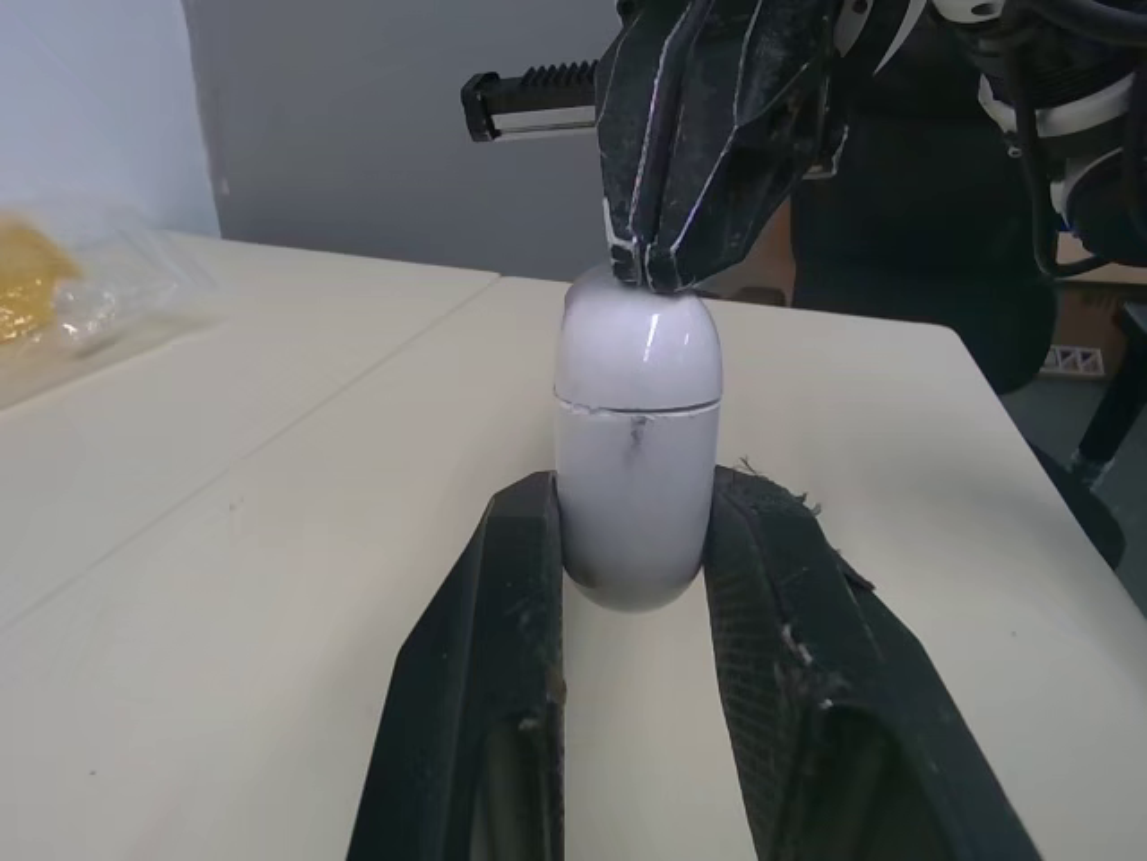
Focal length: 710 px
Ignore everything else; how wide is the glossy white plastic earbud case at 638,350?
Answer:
about 1.9 cm
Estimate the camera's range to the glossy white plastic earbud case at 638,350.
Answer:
about 7.7 cm
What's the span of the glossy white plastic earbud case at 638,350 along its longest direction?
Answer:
about 3.8 cm
